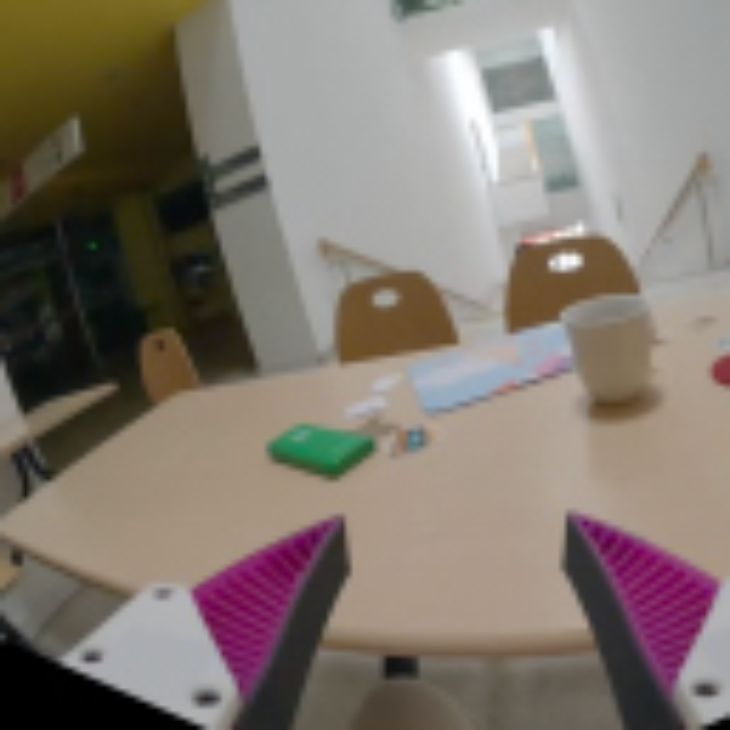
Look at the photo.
pixel of the green block	325,449
pale cup pixel	619,348
the spot at pixel 472,359 z distance from camera (meters)	0.73
distance from camera to the spot at pixel 370,506 (meters)	0.45
